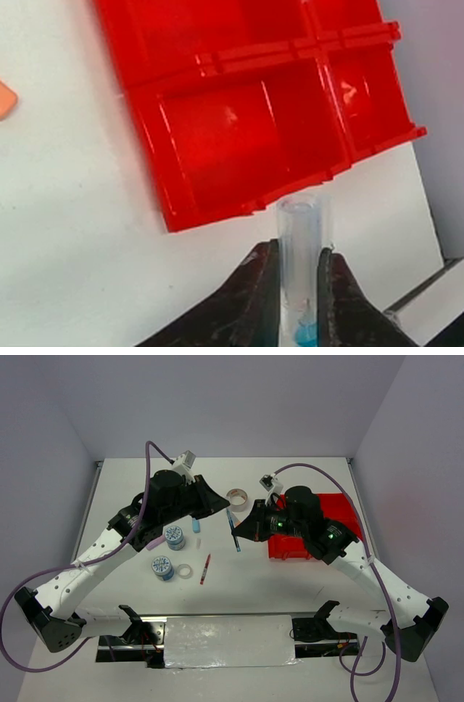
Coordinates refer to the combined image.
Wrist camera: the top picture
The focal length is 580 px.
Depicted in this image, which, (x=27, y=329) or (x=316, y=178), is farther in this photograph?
(x=316, y=178)

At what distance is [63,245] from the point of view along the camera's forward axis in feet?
1.487

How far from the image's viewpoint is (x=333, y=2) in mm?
676

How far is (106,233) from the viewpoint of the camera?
0.474m

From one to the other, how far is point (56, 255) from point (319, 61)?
0.928 ft

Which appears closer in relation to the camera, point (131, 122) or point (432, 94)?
point (131, 122)

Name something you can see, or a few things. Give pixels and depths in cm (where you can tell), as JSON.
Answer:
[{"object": "red four-compartment plastic tray", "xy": [206, 3], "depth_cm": 56.5}, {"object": "clear plastic tube", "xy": [300, 224]}]

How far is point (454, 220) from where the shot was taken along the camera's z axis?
2.564ft

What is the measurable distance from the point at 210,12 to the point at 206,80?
11.9cm

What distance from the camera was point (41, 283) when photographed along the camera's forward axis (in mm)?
439

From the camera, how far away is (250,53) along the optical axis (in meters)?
0.488

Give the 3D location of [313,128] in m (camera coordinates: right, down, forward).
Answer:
(0.080, -0.044, 0.560)

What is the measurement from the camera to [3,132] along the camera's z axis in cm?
44.1

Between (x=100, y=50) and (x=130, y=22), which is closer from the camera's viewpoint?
(x=130, y=22)

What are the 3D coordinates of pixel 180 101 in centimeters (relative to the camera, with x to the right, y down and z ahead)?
(-4.5, -6.4, 53.0)

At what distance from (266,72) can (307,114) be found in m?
0.061

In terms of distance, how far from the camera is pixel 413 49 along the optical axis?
76.0cm

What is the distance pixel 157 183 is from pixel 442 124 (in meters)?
0.449
